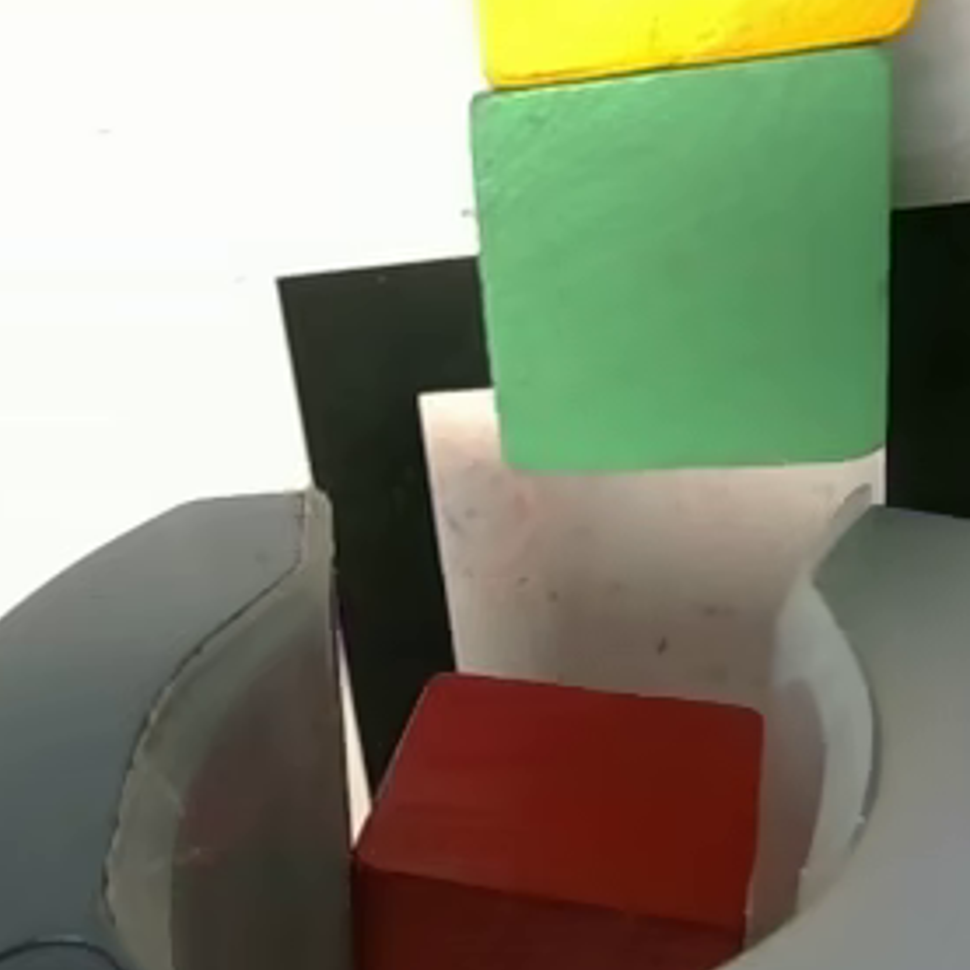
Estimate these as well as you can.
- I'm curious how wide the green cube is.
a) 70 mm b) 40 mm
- b) 40 mm
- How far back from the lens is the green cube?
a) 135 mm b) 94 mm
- a) 135 mm
